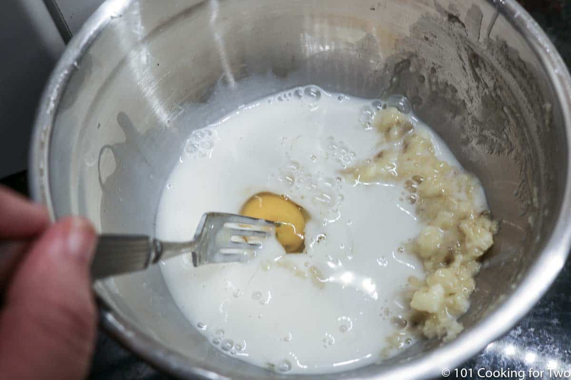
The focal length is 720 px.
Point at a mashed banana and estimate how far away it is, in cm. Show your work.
Location: (440, 222)
Opposite edges: (396, 109), (459, 331)
Apparent size = sqrt((459 - 396)**2 + (331 - 109)**2) = 231 px
Real size ~ 13.1 cm
Distance from the camera = focal length * real size / apparent size = 720 * 13.1 / 231 = 40.8 cm
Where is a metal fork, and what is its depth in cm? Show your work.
Location: (202, 245)
Opposite edges: (93, 260), (273, 231)
Apparent size = sqrt((273 - 93)**2 + (260 - 231)**2) = 182 px
Real size ~ 9.7 cm
Distance from the camera = focal length * real size / apparent size = 720 * 9.7 / 182 = 38.4 cm
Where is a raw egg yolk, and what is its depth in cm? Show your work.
Location: (280, 216)
Opposite edges: (254, 195), (302, 239)
Apparent size = sqrt((302 - 254)**2 + (239 - 195)**2) = 65 px
Real size ~ 3.9 cm
Distance from the camera = focal length * real size / apparent size = 720 * 3.9 / 65 = 43.2 cm
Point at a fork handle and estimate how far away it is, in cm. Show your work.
Location: (123, 254)
Opposite edges: (92, 262), (162, 245)
Apparent size = sqrt((162 - 92)**2 + (262 - 245)**2) = 72 px
Real size ~ 3.0 cm
Distance from the camera = focal length * real size / apparent size = 720 * 3.0 / 72 = 30.0 cm
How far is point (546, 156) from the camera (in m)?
0.37
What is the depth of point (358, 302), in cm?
39.9
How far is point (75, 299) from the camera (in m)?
0.27
